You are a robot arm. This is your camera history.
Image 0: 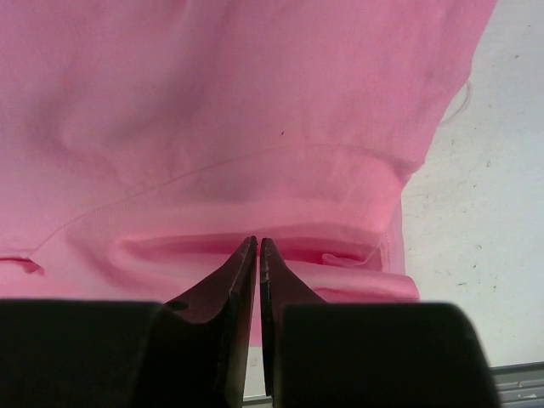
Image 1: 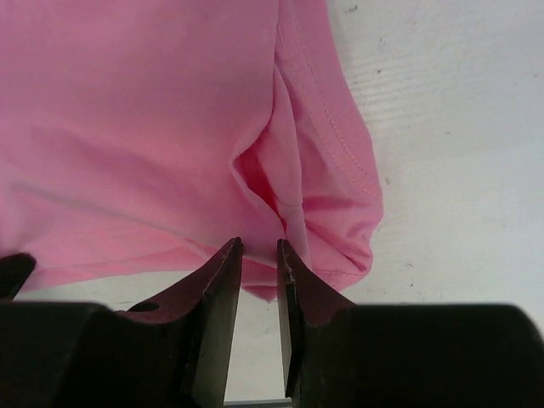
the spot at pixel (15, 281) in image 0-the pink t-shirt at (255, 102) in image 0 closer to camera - the pink t-shirt at (255, 102) in image 0
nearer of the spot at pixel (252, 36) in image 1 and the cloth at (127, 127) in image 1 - the spot at pixel (252, 36) in image 1
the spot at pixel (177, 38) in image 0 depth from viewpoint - 13.2 cm
